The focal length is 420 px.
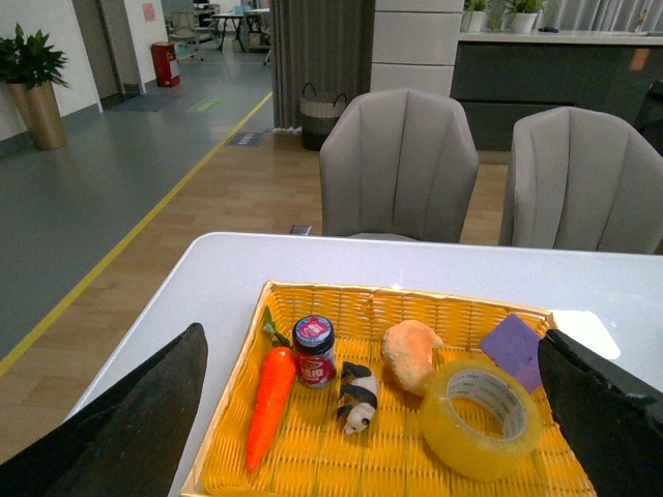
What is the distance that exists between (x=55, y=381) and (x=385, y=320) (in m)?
1.373

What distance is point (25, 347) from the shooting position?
153.0cm

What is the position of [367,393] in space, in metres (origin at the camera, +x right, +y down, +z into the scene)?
(0.040, 0.153, 0.452)

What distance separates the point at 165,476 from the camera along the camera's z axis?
0.269ft

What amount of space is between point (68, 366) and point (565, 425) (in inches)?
68.12

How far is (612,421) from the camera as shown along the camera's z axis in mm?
76

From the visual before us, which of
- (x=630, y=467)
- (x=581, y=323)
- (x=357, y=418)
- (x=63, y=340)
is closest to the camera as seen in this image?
(x=630, y=467)

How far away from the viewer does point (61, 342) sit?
5.120ft

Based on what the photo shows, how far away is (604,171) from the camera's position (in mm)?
1011

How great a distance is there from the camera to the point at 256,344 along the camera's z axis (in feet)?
1.571

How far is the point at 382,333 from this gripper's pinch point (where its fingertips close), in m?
0.472

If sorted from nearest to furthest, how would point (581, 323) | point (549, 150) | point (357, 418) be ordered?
point (357, 418) → point (581, 323) → point (549, 150)

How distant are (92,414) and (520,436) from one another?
0.418m

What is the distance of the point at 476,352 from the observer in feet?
1.799

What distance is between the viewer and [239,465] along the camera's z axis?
0.402m

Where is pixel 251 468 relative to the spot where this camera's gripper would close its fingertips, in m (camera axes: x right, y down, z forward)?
(-0.086, 0.187, 0.299)

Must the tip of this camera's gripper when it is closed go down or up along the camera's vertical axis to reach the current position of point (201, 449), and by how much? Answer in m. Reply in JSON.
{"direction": "down", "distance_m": 0.150}

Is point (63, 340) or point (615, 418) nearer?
point (615, 418)

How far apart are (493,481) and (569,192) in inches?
33.75

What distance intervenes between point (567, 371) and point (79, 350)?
177.5 centimetres

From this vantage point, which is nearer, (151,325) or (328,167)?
(151,325)

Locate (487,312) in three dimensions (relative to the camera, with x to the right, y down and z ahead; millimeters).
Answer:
(207, 76, 544)

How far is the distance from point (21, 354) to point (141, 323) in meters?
1.260

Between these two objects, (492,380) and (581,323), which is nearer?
(492,380)

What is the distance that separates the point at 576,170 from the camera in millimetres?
1012

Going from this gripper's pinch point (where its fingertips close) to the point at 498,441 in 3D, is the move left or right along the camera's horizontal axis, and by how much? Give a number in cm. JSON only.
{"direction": "right", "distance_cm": 14.8}

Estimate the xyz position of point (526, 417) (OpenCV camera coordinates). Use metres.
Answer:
(0.196, 0.163, 0.409)
